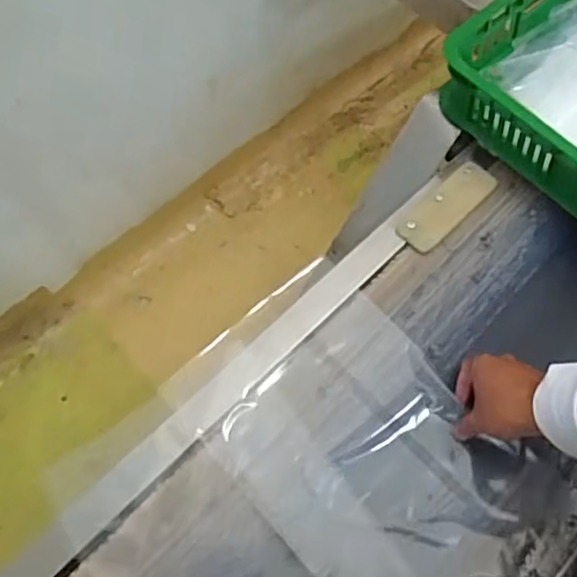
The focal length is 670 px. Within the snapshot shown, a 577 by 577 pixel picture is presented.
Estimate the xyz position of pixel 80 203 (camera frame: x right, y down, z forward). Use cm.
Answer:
(-40.9, -17.3, 142.0)

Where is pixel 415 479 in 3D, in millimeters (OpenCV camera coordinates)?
(124, 184, 645)

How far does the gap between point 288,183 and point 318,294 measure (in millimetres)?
956

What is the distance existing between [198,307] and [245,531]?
37.17 inches

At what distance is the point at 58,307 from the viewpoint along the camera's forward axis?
1514 millimetres

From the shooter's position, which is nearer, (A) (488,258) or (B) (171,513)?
(B) (171,513)

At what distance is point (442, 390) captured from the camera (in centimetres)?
67.4

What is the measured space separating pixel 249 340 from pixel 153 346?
840 mm

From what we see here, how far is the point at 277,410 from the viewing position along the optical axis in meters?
0.684

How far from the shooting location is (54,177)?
1.335 meters

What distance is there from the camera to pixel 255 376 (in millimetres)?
704

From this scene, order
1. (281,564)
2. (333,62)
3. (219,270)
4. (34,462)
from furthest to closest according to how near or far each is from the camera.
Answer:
(333,62)
(219,270)
(34,462)
(281,564)

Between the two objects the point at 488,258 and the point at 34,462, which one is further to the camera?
the point at 34,462

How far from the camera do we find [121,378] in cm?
149.7

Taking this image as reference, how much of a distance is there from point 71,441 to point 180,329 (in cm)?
30.7

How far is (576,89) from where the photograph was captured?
0.753m

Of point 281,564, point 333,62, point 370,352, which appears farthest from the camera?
point 333,62

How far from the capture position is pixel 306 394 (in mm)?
692

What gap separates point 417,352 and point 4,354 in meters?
1.055

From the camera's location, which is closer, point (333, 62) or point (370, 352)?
point (370, 352)

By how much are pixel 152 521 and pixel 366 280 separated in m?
0.313

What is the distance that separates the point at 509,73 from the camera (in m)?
0.821

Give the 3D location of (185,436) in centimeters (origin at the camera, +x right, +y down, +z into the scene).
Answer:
(-9.7, 14.2, 68.1)
